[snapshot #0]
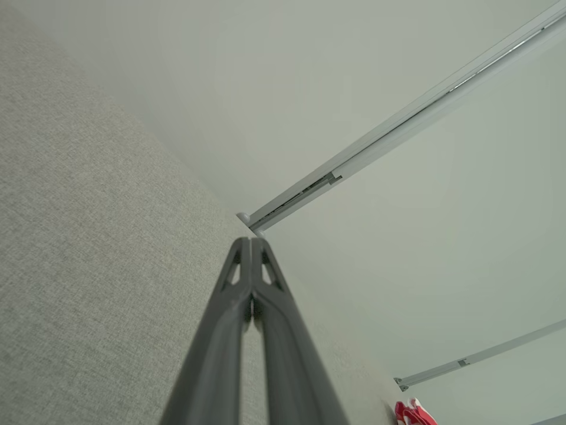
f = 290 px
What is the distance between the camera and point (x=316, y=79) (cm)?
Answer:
65.2 cm
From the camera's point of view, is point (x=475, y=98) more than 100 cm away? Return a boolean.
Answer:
false
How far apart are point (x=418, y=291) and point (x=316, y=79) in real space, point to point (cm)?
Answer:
73.5 cm
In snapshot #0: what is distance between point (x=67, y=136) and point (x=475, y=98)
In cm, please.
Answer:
80.3 cm
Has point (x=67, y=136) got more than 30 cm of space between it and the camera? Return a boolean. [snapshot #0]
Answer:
false
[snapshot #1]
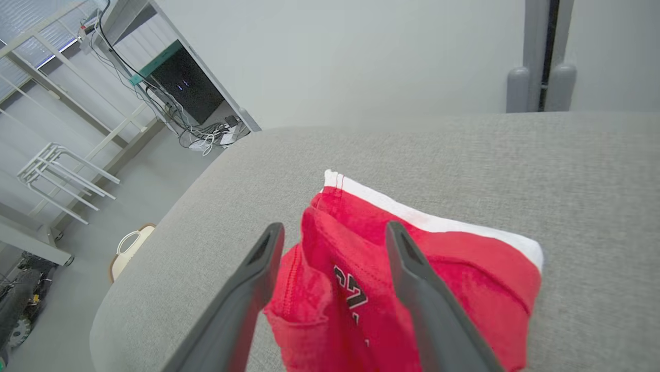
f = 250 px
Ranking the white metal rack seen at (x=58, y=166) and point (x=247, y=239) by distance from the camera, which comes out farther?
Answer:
the white metal rack seen at (x=58, y=166)
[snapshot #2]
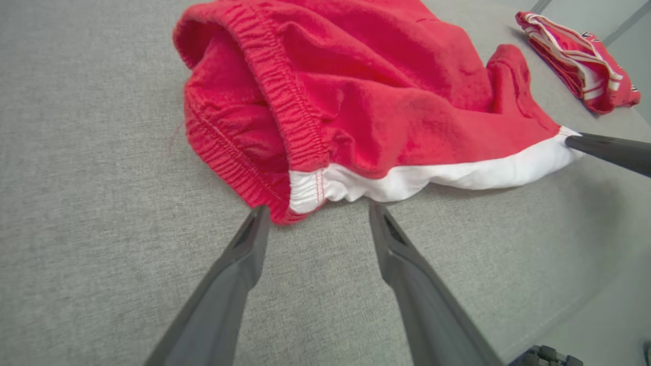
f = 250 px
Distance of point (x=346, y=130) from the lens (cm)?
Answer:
12.8 cm
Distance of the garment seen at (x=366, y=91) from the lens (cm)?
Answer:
12.2 cm
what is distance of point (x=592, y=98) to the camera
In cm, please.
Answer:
29.9 cm
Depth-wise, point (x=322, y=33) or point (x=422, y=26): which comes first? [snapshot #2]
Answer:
point (x=322, y=33)
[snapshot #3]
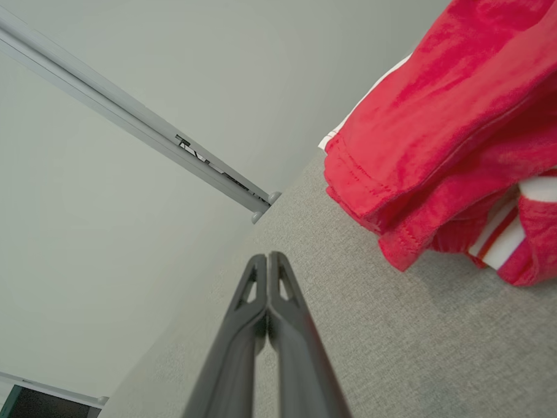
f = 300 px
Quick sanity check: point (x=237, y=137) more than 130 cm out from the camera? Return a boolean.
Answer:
false
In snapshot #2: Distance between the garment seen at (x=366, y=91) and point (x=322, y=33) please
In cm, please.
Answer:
3.4 cm
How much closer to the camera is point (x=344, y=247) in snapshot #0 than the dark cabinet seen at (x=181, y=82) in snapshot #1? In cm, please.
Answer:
84.2 cm
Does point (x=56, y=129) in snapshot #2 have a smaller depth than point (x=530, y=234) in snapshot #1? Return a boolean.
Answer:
true
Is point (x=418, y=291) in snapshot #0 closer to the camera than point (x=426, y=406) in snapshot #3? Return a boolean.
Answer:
false
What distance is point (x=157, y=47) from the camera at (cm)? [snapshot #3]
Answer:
52.5 cm
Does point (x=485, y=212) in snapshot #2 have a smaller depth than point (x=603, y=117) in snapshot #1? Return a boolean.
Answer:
true
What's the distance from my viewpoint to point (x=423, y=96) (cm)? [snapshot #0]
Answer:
68.5 cm
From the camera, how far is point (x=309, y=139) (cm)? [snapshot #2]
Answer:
11.3 cm
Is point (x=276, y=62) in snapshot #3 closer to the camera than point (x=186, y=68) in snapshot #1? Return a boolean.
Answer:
true
